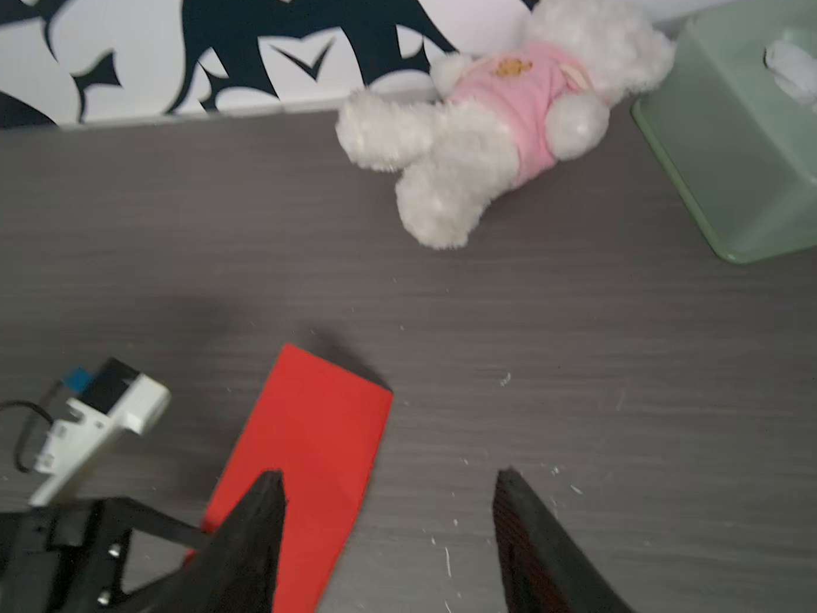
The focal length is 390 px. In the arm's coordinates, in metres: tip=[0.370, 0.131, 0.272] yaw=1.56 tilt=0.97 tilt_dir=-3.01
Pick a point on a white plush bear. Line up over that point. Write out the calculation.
White plush bear: pixel (520, 114)
Where the gripper would land: (465, 489)
Offset right in the image ≈ 0.072 m
Offset up in the image ≈ 0.261 m
Image right, in the arm's axes = (cos(yaw), sin(yaw)) = (cos(1.56), sin(1.56)) = (0.011, 1.000)
Image up, in the arm's axes = (-sin(yaw), cos(yaw)) = (-1.000, 0.011)
Move = offset right × image right + offset up × image up = 0.072 × (0.011, 1.000) + 0.261 × (-1.000, 0.011) = (-0.260, 0.075) m
Goal = tip + move = (0.370, 0.131) + (-0.260, 0.075) = (0.110, 0.206) m
Distance to move = √((-0.260)² + 0.075²) = 0.271 m
Lined up to begin with (within 0.02 m)? 0.271 ≥ 0.02, so no
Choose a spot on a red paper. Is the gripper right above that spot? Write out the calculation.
Red paper: pixel (317, 420)
Where the gripper would land: (465, 489)
Offset right in the image ≈ -0.115 m
Offset up in the image ≈ 0.046 m
Image right, in the arm's axes = (cos(yaw), sin(yaw)) = (cos(1.56), sin(1.56)) = (0.011, 1.000)
Image up, in the arm's axes = (-sin(yaw), cos(yaw)) = (-1.000, 0.011)
Move = offset right × image right + offset up × image up = -0.115 × (0.011, 1.000) + 0.046 × (-1.000, 0.011) = (-0.047, -0.114) m
Goal = tip + move = (0.370, 0.131) + (-0.047, -0.114) = (0.323, 0.017) m
Distance to move = √((-0.047)² + (-0.114)²) = 0.123 m
Lined up (within 0.02 m)? 0.123 ≥ 0.02, so no
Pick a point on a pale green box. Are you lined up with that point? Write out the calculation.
Pale green box: pixel (783, 178)
Where the gripper would land: (465, 489)
Offset right in the image ≈ 0.253 m
Offset up in the image ≈ 0.191 m
Image right, in the arm's axes = (cos(yaw), sin(yaw)) = (cos(1.56), sin(1.56)) = (0.011, 1.000)
Image up, in the arm's axes = (-sin(yaw), cos(yaw)) = (-1.000, 0.011)
Move = offset right × image right + offset up × image up = 0.253 × (0.011, 1.000) + 0.191 × (-1.000, 0.011) = (-0.188, 0.255) m
Goal = tip + move = (0.370, 0.131) + (-0.188, 0.255) = (0.182, 0.386) m
Distance to move = √((-0.188)² + 0.255²) = 0.317 m
Lined up (within 0.02 m)? 0.317 ≥ 0.02, so no
